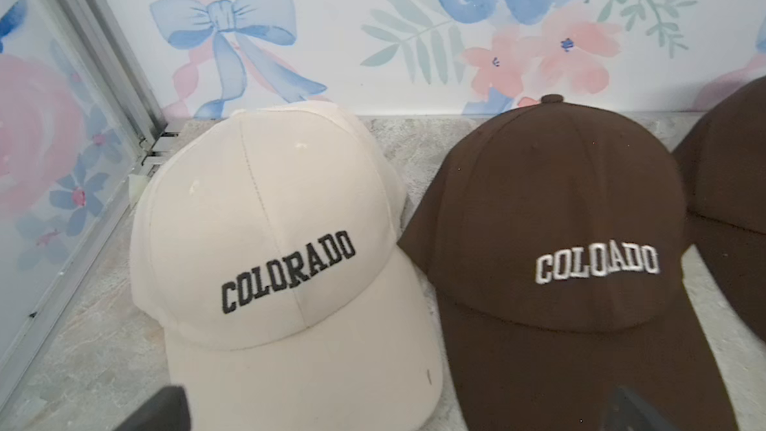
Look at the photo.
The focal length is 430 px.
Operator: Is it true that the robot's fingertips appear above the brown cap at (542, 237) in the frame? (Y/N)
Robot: N.
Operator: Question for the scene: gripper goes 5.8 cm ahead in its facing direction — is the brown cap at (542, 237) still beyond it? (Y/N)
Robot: Y.
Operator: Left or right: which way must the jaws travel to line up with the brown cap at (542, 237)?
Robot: Right.
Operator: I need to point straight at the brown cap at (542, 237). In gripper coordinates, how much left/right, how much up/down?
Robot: Right by 8.5 cm and down by 6.7 cm.
